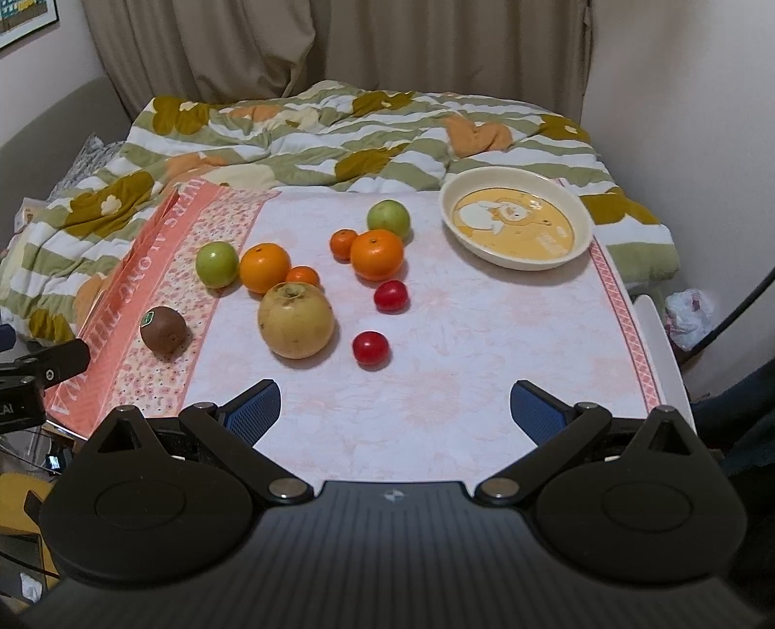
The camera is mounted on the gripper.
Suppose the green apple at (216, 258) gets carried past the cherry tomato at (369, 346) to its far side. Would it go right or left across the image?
Right
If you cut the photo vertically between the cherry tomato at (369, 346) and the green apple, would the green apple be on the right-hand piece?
No
